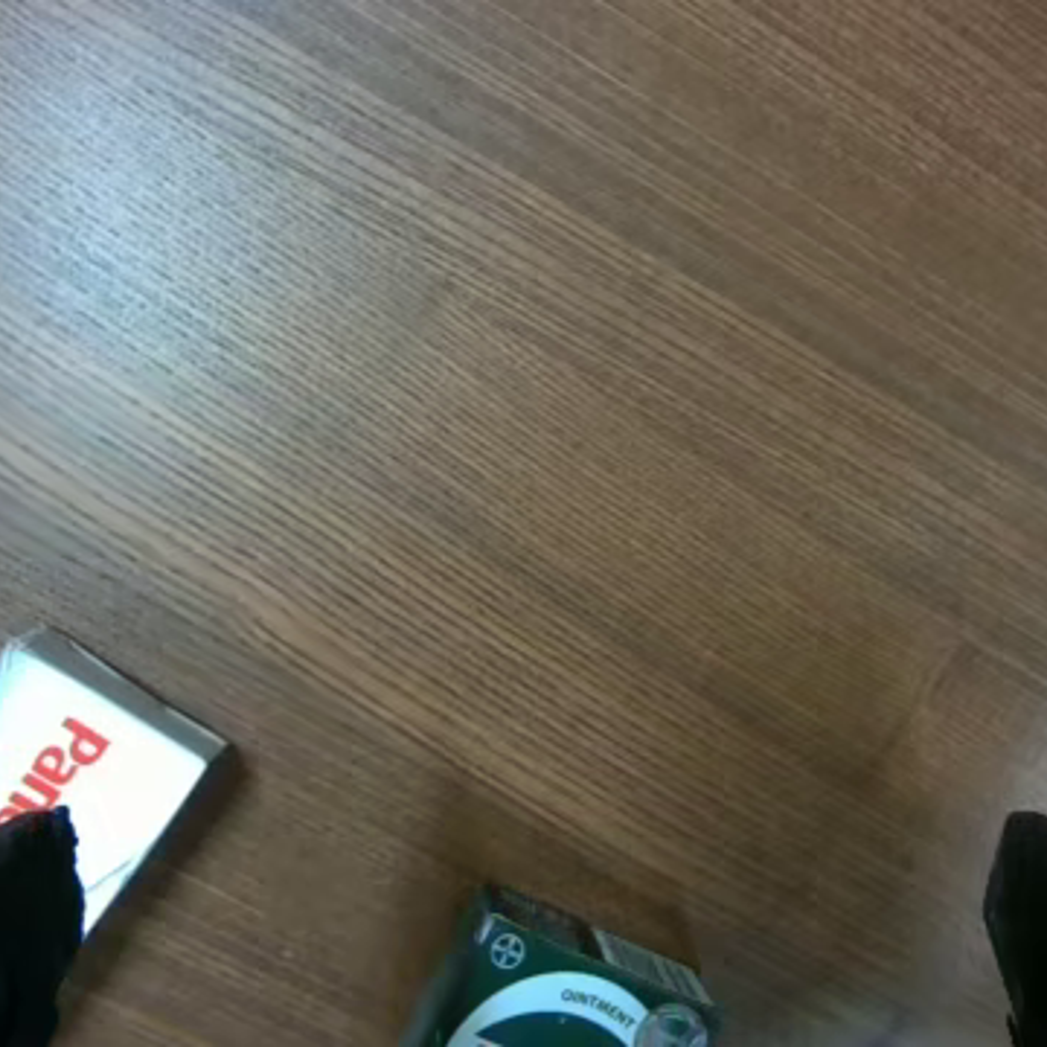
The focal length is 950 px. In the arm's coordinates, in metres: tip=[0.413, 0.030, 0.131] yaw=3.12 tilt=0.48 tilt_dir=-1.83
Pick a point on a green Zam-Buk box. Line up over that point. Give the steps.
Green Zam-Buk box: at (548, 984)
Where the gripper would land: (466, 663)
Offset right in the image ~ 0.018 m
Offset up in the image ~ -0.069 m
Image right, in the arm's axes = (cos(yaw), sin(yaw)) = (cos(3.12), sin(3.12)) = (-1.000, 0.022)
Image up, in the arm's axes = (-sin(yaw), cos(yaw)) = (-0.022, -1.000)
Move = offset right * image right + offset up * image up = 0.018 * (-1.000, 0.022) + (-0.069) * (-0.022, -1.000) = (-0.016, 0.069) m
Goal = tip + move = (0.413, 0.030) + (-0.016, 0.069) = (0.397, 0.099) m
Length of the move = sqrt((-0.016)**2 + 0.069**2) = 0.071 m
Lined up before moving (within 0.02 m)? 0.071 >= 0.02, so no
